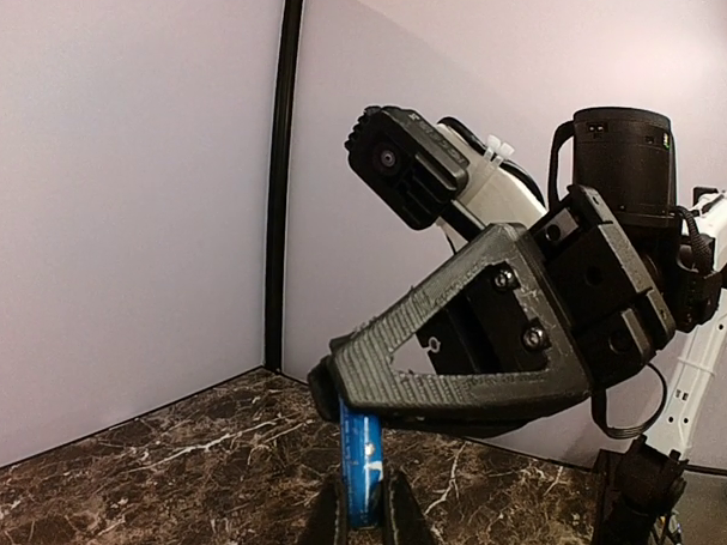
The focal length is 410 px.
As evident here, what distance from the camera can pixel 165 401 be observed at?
69.9 centimetres

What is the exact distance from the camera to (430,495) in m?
0.51

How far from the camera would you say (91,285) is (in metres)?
0.55

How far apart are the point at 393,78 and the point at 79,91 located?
55.5 cm

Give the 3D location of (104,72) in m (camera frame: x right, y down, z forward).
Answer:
(-0.402, -0.312, 0.500)

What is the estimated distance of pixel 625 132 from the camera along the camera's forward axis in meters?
0.17

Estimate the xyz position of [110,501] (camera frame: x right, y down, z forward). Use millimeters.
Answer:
(-327, 298, 406)

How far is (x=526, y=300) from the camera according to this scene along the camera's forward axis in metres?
0.12

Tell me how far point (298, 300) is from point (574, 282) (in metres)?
0.82

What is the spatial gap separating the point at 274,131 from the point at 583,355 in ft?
2.81

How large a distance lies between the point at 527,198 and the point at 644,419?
2.138 feet

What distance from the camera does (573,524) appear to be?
42.8 centimetres

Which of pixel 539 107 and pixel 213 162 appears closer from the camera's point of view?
pixel 539 107

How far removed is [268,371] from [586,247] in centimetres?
82.7

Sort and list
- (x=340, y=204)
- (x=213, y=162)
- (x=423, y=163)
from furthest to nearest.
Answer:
(x=340, y=204) → (x=213, y=162) → (x=423, y=163)

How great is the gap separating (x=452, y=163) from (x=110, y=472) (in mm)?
596

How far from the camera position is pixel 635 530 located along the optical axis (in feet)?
1.15

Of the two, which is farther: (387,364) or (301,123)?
(301,123)

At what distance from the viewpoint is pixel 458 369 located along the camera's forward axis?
145 millimetres

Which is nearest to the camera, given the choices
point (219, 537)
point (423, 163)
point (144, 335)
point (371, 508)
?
point (371, 508)

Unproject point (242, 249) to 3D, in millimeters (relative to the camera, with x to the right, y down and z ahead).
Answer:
(-256, -48, 843)

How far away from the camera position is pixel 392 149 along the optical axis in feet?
0.56

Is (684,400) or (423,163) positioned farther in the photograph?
(684,400)
